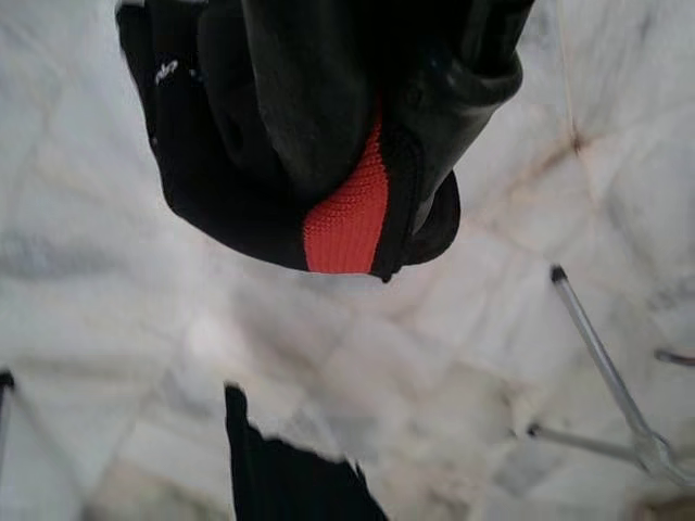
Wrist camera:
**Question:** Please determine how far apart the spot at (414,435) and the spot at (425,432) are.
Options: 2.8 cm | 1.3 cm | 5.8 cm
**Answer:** 2.8 cm

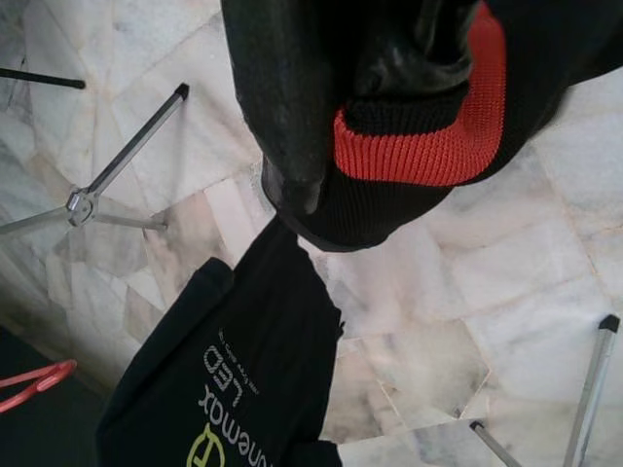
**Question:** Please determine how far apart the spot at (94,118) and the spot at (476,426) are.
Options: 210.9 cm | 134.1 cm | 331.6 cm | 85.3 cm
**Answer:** 134.1 cm

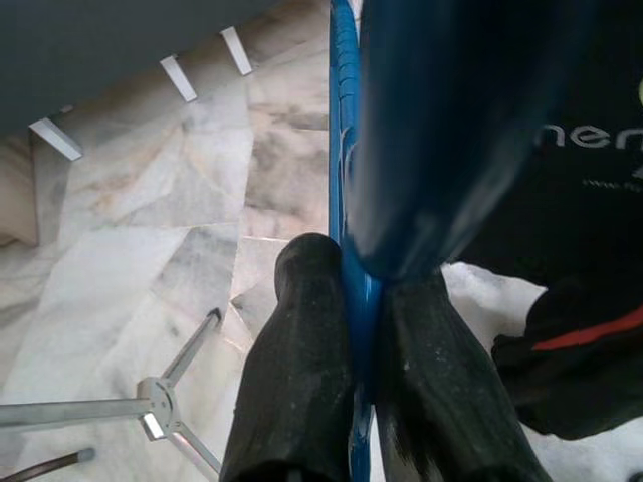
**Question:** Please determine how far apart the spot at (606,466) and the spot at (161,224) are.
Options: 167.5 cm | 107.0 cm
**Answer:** 107.0 cm

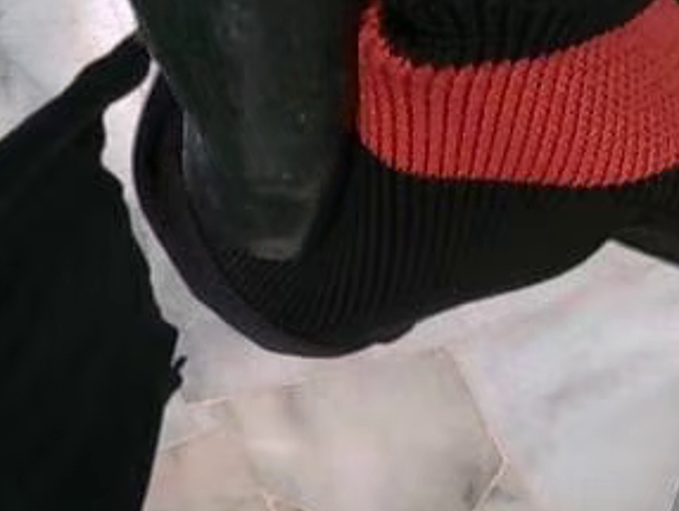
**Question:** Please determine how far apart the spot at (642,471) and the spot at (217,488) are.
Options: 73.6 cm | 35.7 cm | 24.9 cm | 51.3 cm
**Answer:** 51.3 cm

